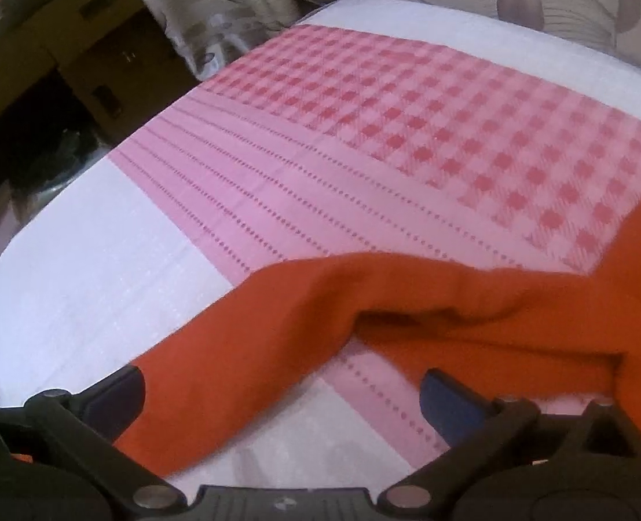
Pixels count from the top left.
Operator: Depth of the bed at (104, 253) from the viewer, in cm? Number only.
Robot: 32.5
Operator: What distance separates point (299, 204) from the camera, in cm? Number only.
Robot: 29.1
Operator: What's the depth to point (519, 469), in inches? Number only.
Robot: 2.4
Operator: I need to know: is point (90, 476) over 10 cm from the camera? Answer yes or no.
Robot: no
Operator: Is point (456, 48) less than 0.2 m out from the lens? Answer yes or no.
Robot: no
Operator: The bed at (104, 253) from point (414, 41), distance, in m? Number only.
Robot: 0.353
